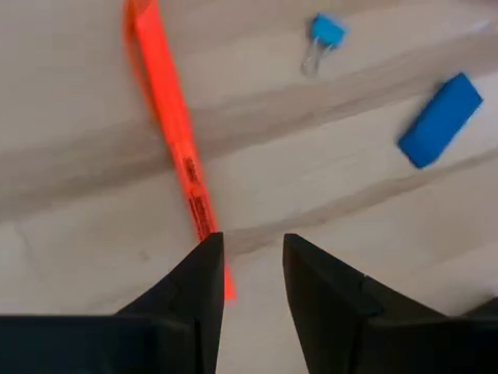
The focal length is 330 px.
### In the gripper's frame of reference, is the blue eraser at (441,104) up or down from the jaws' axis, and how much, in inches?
1.4 inches up

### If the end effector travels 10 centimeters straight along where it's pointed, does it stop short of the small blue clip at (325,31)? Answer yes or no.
no

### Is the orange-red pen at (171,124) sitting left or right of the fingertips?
left

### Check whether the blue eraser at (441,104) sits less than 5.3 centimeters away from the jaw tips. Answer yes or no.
no

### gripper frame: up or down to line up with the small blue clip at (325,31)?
up

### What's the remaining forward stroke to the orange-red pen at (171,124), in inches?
approx. 1.5 inches

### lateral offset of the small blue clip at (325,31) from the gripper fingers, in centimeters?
3.7 centimeters to the right

